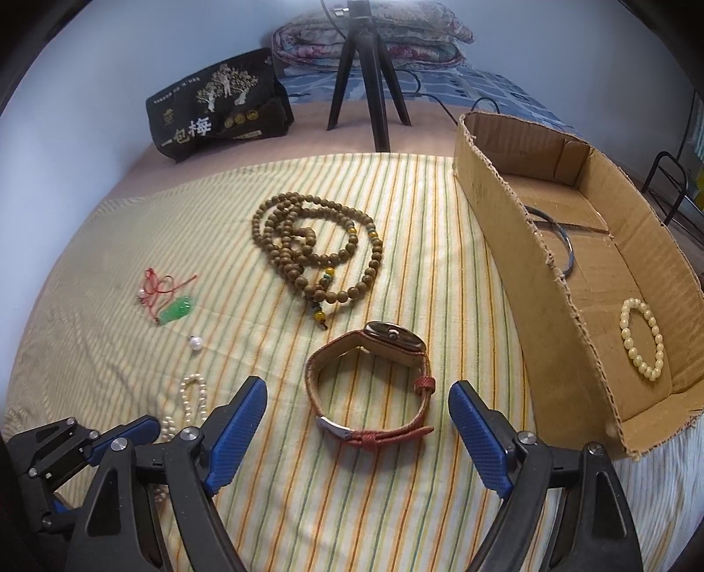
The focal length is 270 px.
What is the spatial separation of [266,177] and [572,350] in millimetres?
286

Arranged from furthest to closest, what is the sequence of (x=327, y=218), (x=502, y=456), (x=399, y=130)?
(x=399, y=130)
(x=327, y=218)
(x=502, y=456)

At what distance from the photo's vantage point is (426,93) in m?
0.47

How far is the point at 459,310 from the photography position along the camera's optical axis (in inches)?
5.79

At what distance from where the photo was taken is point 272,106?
28.7 centimetres

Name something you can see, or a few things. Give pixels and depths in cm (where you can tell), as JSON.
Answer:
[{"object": "dark bangle", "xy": [566, 247]}, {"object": "pearls", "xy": [194, 392], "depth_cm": 13.4}, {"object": "tripod", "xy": [365, 66]}, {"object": "brown leather watch", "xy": [392, 338], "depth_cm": 12.0}, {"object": "black printed bag", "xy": [220, 115], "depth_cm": 28.3}, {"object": "cream bead bracelet", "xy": [643, 339]}]

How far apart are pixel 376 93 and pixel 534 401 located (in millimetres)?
310

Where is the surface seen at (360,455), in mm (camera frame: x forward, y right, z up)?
(113, 3, -70)

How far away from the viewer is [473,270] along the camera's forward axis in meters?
0.16

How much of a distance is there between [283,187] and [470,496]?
0.892 feet

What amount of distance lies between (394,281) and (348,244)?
0.04m

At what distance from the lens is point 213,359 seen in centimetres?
14.5

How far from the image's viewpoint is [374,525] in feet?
0.31

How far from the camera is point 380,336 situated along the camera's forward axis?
0.400 ft

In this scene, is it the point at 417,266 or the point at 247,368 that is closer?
the point at 247,368

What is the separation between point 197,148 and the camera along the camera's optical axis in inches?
13.05

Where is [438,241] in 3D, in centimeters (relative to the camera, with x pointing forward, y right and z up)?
(17.6, 5.8, 4.4)

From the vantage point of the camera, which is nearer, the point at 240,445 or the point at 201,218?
the point at 240,445
